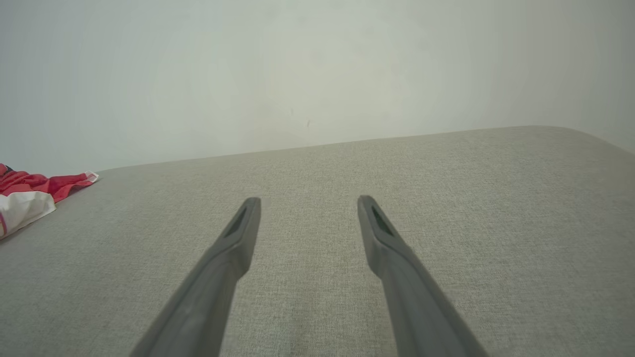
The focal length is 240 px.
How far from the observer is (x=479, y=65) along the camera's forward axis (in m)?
0.491

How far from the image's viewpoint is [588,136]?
366 mm

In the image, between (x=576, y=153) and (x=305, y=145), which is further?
(x=305, y=145)

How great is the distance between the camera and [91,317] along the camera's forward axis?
0.655ft

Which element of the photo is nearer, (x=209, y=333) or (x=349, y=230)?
(x=209, y=333)

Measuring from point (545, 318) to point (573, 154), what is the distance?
0.889 ft

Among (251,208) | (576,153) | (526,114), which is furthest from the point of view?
(526,114)

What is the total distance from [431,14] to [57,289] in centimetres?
69.4

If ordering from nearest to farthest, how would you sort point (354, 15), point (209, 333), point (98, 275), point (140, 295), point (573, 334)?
point (209, 333), point (573, 334), point (140, 295), point (98, 275), point (354, 15)

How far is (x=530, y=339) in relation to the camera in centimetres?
14.3

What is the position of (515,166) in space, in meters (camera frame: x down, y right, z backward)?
(-0.040, 0.236, -0.286)

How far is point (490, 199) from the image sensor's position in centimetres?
24.2

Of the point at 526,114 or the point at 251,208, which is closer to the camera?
the point at 251,208

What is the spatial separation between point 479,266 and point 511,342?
0.055m

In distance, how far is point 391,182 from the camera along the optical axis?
0.289 meters

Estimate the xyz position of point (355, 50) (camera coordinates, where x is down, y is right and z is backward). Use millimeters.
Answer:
(-311, 77, -504)

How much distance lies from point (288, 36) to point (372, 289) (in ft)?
1.740

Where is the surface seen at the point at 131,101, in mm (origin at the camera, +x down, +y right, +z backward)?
(-254, -483, -612)

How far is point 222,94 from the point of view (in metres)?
0.581

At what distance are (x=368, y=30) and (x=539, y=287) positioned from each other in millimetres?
517

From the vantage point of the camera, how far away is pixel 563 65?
0.468m

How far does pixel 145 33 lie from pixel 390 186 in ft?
2.104

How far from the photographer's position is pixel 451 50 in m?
0.484
